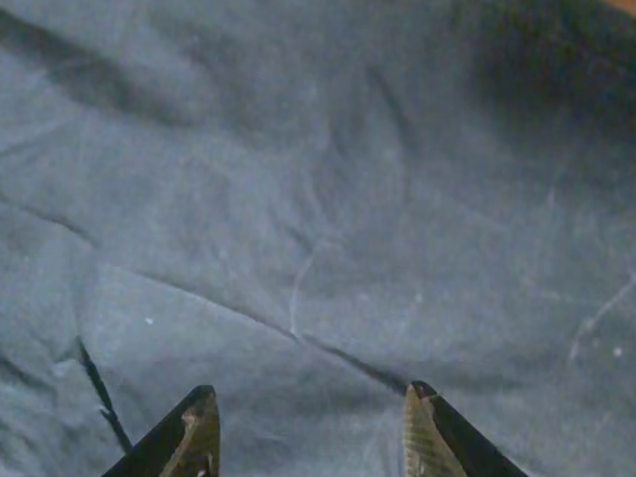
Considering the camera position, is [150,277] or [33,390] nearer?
[150,277]

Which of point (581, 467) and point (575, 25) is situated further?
point (581, 467)

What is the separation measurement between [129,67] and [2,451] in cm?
21.7

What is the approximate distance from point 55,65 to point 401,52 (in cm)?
13.9

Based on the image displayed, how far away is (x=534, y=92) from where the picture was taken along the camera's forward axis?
0.483 feet

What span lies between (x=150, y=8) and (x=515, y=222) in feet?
0.493

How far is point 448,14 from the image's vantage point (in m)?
0.149

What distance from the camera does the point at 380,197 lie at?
0.167 meters

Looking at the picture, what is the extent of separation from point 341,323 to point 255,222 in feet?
0.164

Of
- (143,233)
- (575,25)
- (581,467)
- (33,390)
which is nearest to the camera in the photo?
(575,25)

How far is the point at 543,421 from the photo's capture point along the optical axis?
166 millimetres

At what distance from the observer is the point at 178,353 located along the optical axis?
20.5cm

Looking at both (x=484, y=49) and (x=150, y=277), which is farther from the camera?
(x=150, y=277)

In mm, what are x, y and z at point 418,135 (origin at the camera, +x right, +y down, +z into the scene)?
(33, -34, 159)

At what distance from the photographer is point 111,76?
0.187 metres

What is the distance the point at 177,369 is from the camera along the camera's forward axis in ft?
0.679

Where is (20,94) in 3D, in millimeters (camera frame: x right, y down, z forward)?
(-127, -61, 201)

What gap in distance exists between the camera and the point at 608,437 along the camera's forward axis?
0.161m

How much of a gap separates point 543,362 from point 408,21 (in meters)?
0.120

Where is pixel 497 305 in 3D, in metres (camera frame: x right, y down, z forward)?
(0.060, 0.023, 0.163)

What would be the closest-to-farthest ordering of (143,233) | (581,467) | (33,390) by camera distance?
1. (581,467)
2. (143,233)
3. (33,390)

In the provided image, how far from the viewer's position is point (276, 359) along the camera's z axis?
192 mm

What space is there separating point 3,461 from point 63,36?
8.77 inches
